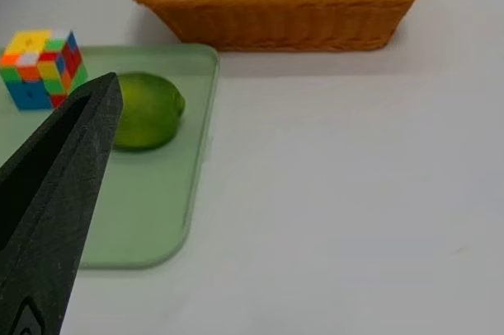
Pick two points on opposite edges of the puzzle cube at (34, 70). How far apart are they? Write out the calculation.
Physical size ≈ 7.3 cm
Opposite edges: (2, 80), (81, 56)
Size in the image = sqrt((81 - 2)^2 + (80 - 56)^2) = 83 px
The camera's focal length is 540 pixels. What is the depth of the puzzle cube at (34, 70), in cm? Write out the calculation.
Distance = focal length * physical size / size in the image = 540 * 7.3 / 83 = 47.5 cm
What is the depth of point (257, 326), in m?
0.35
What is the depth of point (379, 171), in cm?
43.8
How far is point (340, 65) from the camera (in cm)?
54.3
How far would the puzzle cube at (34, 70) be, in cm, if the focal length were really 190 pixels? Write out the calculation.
Distance = focal length * physical size / size in the image = 190 * 7.3 / 83 = 16.7 cm
